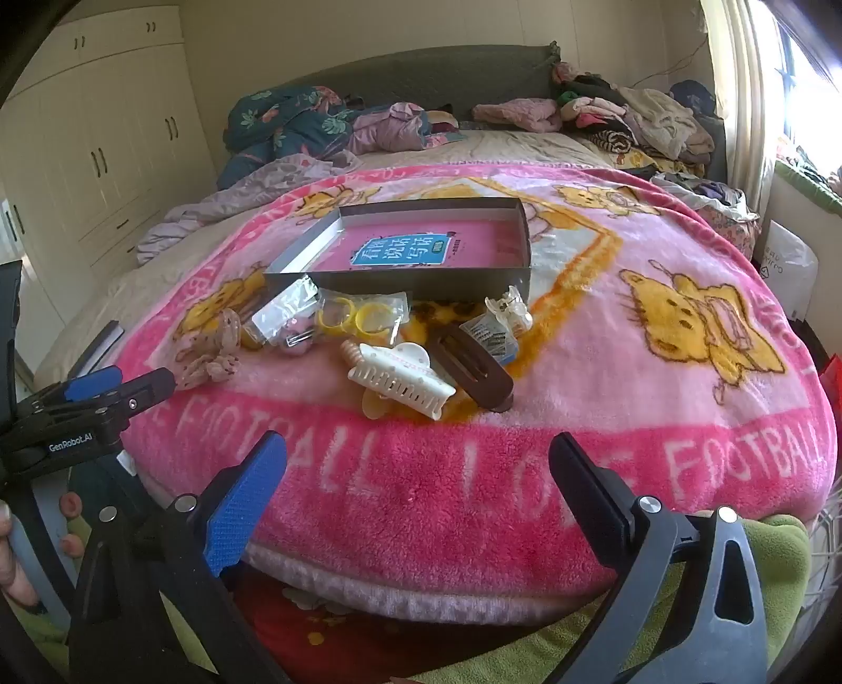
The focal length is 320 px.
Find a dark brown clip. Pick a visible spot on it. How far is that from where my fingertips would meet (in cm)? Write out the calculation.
Where the fingertips would meet: at (420, 434), depth ≈ 12.9 cm
Dark brown clip: at (460, 354), depth ≈ 24.9 cm
Forward = object depth − fingertip depth = 24.9 − 12.9 = 12.0 cm
Right of the fingertips ≈ 3.2 cm
Down from the fingertips ≈ -2.9 cm
Straight-line distance = √(forward² + right² + down²) = √(12.0² + 3.2² + (-2.9)²) = 12.8 cm
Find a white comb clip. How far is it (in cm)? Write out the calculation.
Location: (399, 373)
Edges: (359, 352), (452, 394)
Size in pixels = √((452 − 359)² + (394 − 352)²) = 102 px
True size ≈ 7.1 cm
Depth = focal length × true size / size in pixels = 320 × 7.1 / 102 = 22.3 cm
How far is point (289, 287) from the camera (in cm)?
31.9
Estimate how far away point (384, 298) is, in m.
0.315
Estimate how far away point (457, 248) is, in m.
0.398
